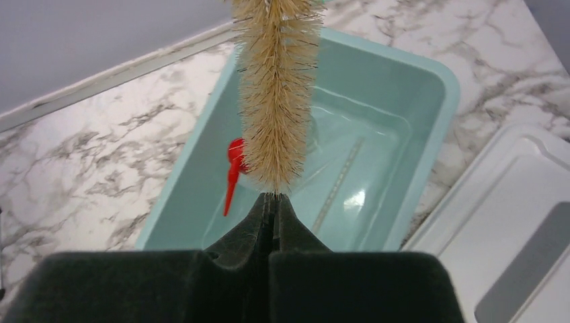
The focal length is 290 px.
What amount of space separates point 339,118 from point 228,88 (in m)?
0.173

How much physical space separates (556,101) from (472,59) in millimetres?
110

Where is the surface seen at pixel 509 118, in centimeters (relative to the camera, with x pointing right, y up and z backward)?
(28.3, 5.6, -36.5)

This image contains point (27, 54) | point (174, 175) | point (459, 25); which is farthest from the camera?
point (27, 54)

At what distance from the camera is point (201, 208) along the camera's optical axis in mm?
335

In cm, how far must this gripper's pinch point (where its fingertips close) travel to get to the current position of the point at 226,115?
18.3

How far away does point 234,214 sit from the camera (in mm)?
405

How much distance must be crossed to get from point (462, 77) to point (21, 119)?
29.08 inches

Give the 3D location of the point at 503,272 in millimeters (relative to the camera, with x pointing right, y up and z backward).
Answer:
(239, -120, -318)

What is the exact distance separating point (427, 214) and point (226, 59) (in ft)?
1.218

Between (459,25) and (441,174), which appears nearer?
(441,174)

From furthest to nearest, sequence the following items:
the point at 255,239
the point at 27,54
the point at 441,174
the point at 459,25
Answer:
1. the point at 27,54
2. the point at 459,25
3. the point at 441,174
4. the point at 255,239

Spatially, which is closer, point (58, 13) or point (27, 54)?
point (58, 13)

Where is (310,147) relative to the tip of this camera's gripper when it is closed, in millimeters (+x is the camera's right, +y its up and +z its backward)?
(38, 41, -257)

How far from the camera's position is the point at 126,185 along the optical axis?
456 millimetres

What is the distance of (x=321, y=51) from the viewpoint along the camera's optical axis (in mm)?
300

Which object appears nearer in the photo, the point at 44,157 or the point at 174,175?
the point at 174,175

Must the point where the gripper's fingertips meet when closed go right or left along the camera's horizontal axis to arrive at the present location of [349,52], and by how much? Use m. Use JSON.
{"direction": "right", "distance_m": 0.065}

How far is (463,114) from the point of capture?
1.239 ft

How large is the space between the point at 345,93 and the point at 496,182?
0.208m

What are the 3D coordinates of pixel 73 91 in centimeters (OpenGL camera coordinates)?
(-38.2, 12.8, -51.7)

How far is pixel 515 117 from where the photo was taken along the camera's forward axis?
1.194ft

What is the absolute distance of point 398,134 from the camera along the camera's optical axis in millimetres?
363

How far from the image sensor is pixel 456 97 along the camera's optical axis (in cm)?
24.2

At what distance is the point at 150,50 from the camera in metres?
0.496

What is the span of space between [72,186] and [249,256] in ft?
1.740

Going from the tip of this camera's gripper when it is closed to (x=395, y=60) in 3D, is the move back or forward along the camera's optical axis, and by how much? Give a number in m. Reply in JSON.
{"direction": "forward", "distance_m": 0.110}
